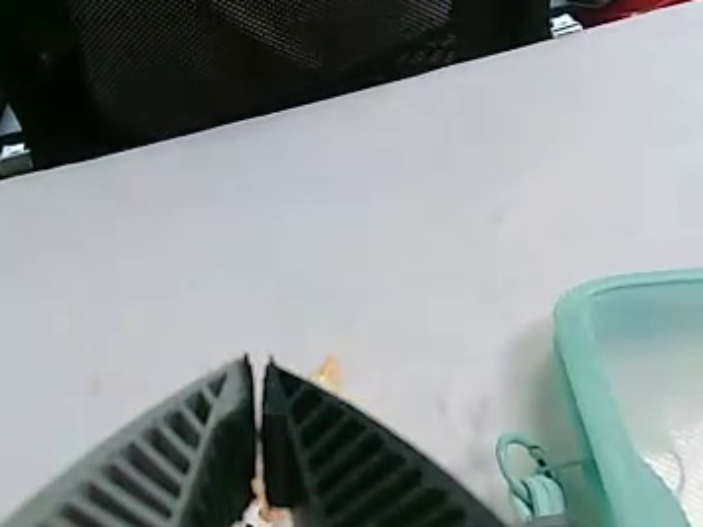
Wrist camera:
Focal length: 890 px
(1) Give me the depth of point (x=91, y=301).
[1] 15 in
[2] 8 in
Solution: 1
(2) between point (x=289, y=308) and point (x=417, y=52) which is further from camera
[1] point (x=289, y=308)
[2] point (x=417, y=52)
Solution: 2
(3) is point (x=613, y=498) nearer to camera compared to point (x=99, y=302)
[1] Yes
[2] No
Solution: 1
